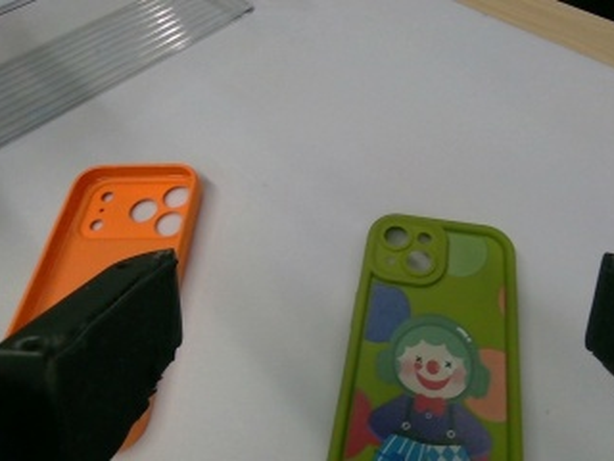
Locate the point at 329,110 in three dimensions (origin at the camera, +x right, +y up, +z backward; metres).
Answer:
(0.016, 0.083, -0.287)

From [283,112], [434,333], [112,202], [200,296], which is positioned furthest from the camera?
[283,112]

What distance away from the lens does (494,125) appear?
0.261 meters

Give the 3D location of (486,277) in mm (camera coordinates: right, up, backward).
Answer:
(87, -23, -196)

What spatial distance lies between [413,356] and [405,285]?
1.35 inches

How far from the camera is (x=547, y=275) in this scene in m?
0.202

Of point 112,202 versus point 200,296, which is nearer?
point 200,296

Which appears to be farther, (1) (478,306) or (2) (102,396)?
(1) (478,306)

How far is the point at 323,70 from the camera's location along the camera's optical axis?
31.2cm

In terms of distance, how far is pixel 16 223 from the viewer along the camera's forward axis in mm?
265

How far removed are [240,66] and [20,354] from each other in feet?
0.997

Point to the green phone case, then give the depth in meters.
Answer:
(432, 340), 0.183 meters

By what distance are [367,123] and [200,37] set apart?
17.3 centimetres

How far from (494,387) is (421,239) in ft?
0.257

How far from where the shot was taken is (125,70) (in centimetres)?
33.7

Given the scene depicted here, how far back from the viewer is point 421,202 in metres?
0.236

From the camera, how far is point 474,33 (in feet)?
1.042

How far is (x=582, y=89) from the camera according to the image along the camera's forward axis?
0.887 feet
